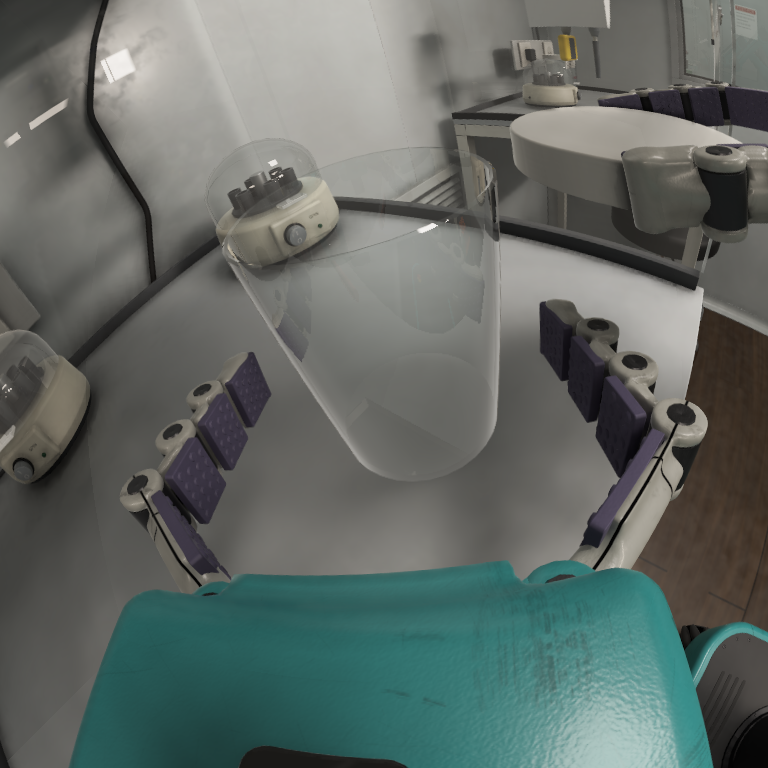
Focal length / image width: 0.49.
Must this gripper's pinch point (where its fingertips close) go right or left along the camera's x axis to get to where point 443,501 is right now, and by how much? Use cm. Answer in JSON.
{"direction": "right", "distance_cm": 2.5}

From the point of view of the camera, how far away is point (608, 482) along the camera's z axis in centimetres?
16.5

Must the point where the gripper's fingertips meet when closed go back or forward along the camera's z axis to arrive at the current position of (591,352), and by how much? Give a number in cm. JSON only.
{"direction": "back", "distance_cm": 4.9}

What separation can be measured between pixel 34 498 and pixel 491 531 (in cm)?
42.4

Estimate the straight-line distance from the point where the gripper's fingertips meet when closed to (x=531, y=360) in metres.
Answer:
0.119

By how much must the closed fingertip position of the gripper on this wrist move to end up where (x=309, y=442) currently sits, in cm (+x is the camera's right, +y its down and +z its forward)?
(-5.1, 5.0, 8.0)

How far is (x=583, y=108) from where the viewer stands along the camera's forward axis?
0.449 feet

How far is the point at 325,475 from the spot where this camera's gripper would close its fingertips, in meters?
0.098

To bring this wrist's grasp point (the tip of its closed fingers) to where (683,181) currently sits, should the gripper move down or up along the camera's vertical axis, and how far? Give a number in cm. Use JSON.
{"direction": "up", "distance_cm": 3.8}

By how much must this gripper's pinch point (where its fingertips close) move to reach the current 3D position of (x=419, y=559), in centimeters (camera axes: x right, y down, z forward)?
(1.2, 9.7, 1.8)

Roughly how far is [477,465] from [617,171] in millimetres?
152

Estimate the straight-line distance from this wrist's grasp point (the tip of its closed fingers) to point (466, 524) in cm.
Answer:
9.2

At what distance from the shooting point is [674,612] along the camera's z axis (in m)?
0.632

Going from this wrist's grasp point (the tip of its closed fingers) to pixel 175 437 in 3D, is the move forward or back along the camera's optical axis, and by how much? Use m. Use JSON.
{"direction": "back", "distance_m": 0.042}

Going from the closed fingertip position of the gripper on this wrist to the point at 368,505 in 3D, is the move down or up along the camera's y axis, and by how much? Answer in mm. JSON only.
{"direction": "down", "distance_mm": 77}

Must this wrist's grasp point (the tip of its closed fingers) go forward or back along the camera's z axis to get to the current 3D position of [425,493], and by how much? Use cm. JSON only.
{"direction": "forward", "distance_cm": 4.0}

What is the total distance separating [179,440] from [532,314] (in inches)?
9.27

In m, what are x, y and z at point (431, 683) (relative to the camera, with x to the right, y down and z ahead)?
(0.005, 0.031, 0.031)

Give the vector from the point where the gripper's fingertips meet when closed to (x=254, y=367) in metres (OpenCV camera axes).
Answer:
(-0.058, 0.007, 0.002)

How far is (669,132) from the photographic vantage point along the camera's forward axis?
9.9 cm
